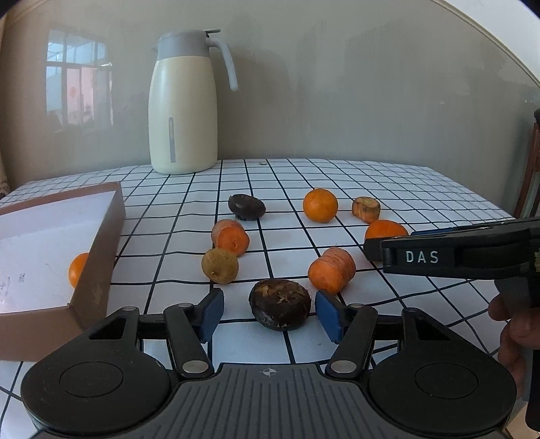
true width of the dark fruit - 3.8 centimetres
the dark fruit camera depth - 14.1 centimetres
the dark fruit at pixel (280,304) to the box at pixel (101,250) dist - 14.0 centimetres
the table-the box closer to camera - the box
